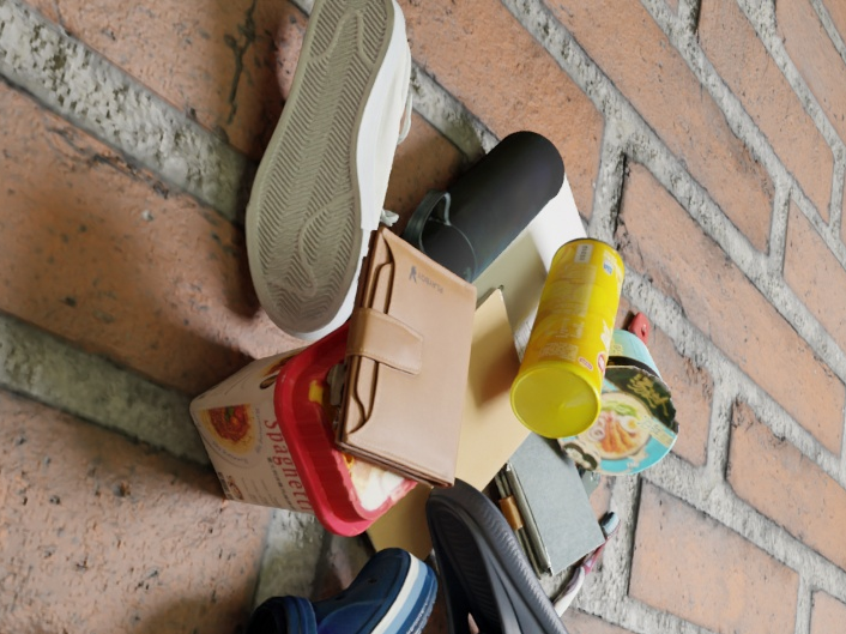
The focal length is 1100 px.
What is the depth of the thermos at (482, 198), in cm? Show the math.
Edges: (430, 258), (548, 139)
Real size parallel to the image plane ~ 13.2 cm
Apparent size = sqrt((548 - 430)**2 + (258 - 139)**2) = 168 px
Depth = focal length * real size / apparent size = 1100 * 13.2 / 168 = 86.4 cm
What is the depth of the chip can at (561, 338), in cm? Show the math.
Edges: (605, 242), (543, 437)
Real size parallel to the image plane ~ 17.3 cm
Apparent size = sqrt((605 - 543)**2 + (437 - 242)**2) = 205 px
Depth = focal length * real size / apparent size = 1100 * 17.3 / 205 = 92.8 cm
